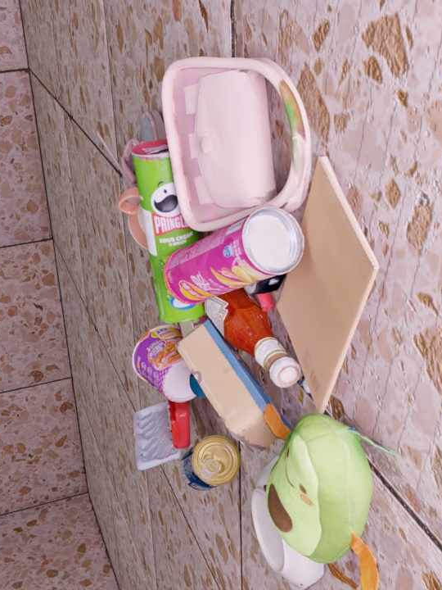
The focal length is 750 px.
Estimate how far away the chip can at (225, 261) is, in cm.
82.7
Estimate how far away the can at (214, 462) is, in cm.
119.1
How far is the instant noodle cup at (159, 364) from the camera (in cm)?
124.5
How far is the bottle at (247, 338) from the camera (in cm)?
90.8
